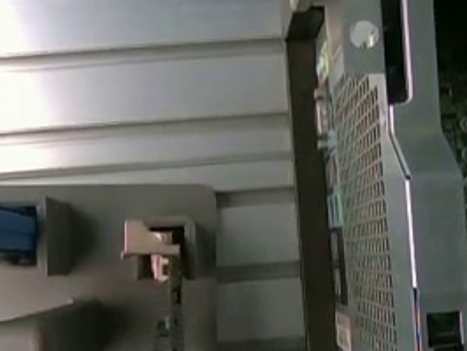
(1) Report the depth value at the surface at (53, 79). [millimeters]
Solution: 377mm from the camera.
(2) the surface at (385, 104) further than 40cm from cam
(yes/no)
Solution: no
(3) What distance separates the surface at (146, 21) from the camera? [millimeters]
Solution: Close to 379mm.
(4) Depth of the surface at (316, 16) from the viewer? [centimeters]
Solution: It's 33.0cm away.
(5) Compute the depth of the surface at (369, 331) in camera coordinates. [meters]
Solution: 0.265m.
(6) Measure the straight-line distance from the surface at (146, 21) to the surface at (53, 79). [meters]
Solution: approx 0.058m
